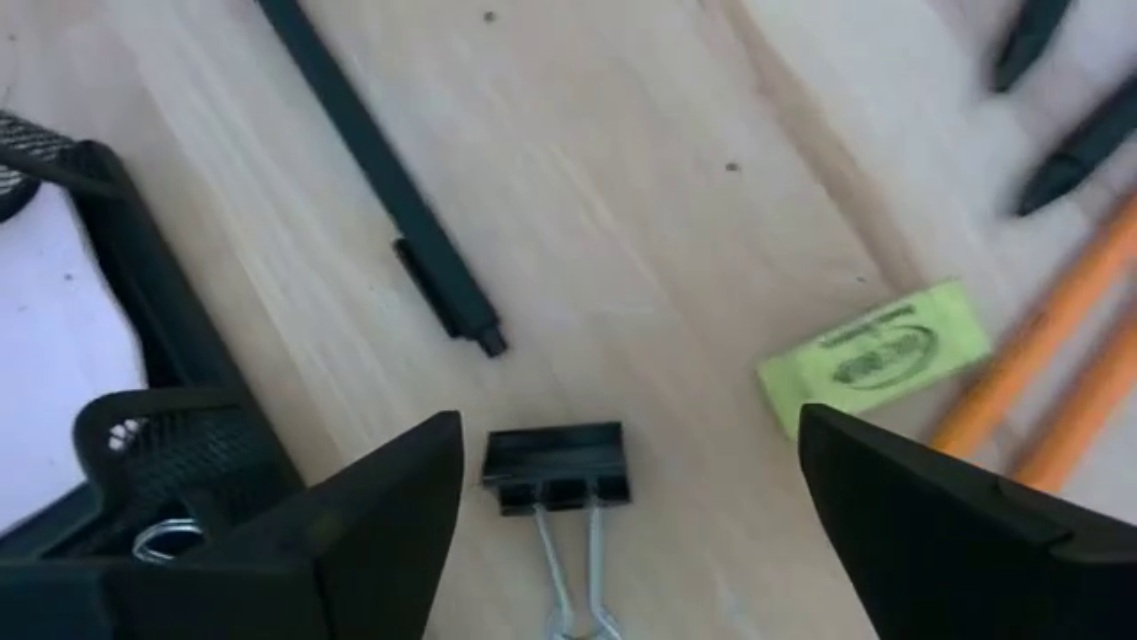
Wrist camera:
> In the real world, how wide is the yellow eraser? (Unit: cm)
Approximately 2.0 cm.
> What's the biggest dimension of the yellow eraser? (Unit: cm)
Approximately 4.9 cm.
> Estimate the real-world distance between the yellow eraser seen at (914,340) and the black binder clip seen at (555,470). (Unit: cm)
Approximately 8.6 cm.
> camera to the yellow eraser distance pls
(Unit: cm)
Approximately 12.9 cm.
